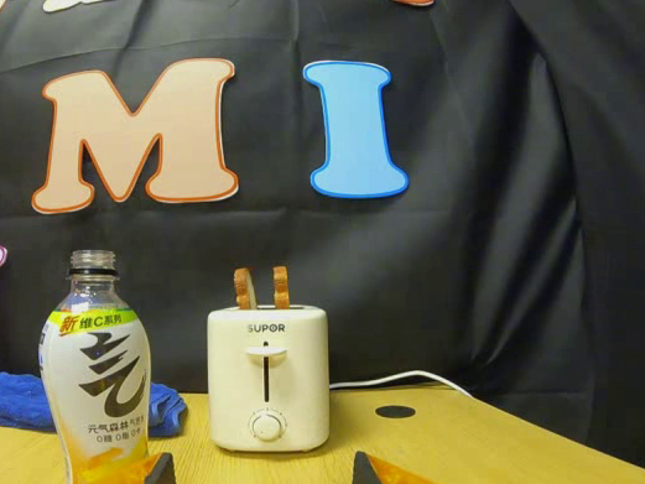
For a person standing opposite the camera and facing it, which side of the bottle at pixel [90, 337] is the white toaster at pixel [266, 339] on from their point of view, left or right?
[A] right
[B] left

[B] left

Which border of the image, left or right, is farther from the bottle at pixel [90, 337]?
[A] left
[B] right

[B] right

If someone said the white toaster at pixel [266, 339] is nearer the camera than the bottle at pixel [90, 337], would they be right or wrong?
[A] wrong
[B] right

[A] wrong

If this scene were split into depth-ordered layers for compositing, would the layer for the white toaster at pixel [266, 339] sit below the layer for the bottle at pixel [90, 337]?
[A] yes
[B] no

[A] yes

